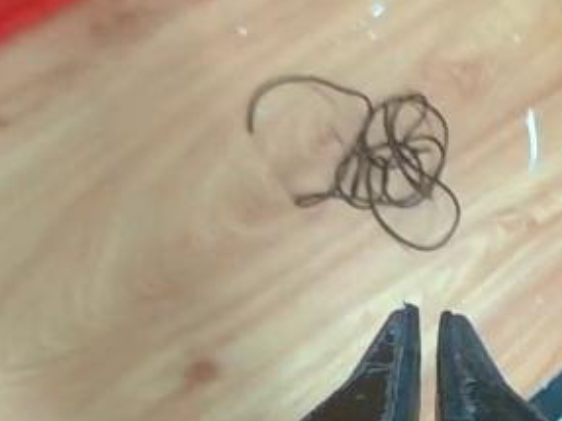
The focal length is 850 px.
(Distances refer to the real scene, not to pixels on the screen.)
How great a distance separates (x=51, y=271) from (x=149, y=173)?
0.060 m

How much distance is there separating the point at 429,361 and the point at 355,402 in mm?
333

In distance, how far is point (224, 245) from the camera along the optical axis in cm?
40.9

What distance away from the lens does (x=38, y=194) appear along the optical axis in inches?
15.56

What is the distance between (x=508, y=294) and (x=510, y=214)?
0.043m

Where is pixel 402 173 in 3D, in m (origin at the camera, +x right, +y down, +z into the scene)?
(0.063, -0.019, 0.429)

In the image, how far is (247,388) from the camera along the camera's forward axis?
1.329ft

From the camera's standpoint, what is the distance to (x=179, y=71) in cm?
41.2

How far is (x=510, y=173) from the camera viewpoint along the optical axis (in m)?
0.441

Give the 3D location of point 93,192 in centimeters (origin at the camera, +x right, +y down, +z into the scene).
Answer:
(-8.1, -0.8, 40.0)

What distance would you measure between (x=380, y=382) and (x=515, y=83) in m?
0.371

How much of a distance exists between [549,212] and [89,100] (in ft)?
0.782

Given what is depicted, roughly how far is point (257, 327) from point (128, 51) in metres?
0.141

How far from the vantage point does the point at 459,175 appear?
17.15 inches

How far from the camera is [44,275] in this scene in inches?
15.46

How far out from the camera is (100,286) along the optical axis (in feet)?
1.302

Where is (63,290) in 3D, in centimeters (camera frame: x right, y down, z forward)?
(-9.3, 3.6, 39.4)

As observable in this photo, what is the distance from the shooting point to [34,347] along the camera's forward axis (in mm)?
389
